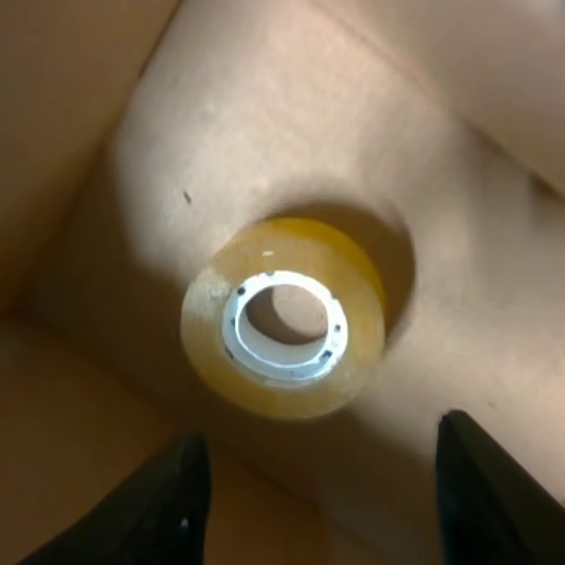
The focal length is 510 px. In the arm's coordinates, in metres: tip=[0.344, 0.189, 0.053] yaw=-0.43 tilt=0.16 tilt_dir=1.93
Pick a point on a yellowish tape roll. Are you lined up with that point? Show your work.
Yellowish tape roll: at (281, 319)
Spot straight below the gripper: (330, 349)
Gap right in the picture ≈ -0.016 m
Gap up in the picture ≈ 0.002 m
Picture right, in the arm's axes = (cos(yaw), sin(yaw)) = (cos(-0.43), sin(-0.43)) = (0.909, -0.417)
Picture up, in the arm's axes = (-sin(yaw), cos(yaw)) = (0.417, 0.909)
Move = gap right * picture right + gap up * picture up = -0.016 * (0.909, -0.417) + 0.002 * (0.417, 0.909) = (-0.014, 0.008) m
Target = tip + move = (0.344, 0.189) + (-0.014, 0.008) = (0.330, 0.197) m
Length of the move = sqrt((-0.014)^2 + 0.008^2) = 0.016 m
Lined up (within 0.02 m)? 0.016 < 0.02, so yes
